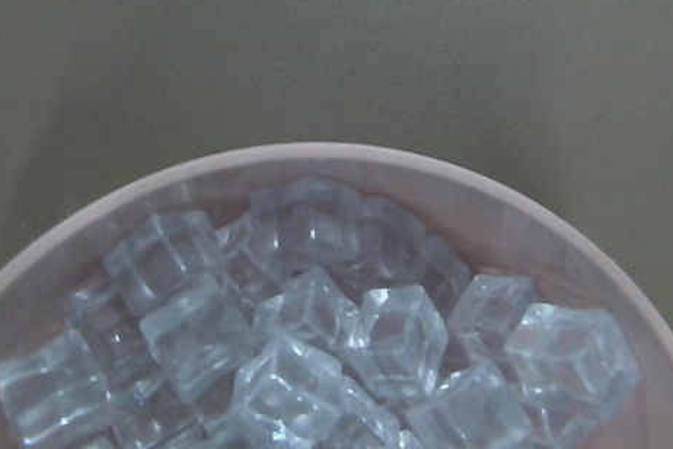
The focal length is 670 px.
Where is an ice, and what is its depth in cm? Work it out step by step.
Location: (53, 389)
Opposite edges: (33, 352), (78, 442)
Apparent span = sqrt((78 - 33)^2 + (442 - 352)^2) = 101 px
Actual span: about 2.7 cm
Distance = focal length * actual span / apparent span = 670 * 2.7 / 101 = 17.9 cm
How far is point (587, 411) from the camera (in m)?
0.184
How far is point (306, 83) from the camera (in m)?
0.249
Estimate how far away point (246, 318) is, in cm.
18.8
